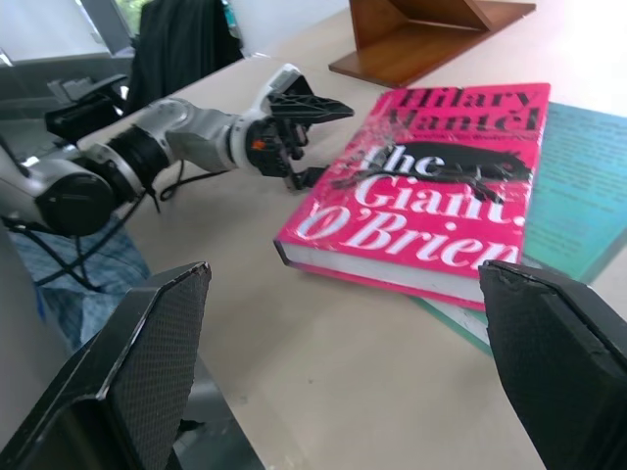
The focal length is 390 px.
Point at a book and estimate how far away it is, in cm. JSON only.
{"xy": [423, 200], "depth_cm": 25.4}
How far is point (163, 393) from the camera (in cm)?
7.1
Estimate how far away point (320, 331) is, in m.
0.258
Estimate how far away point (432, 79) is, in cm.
46.5
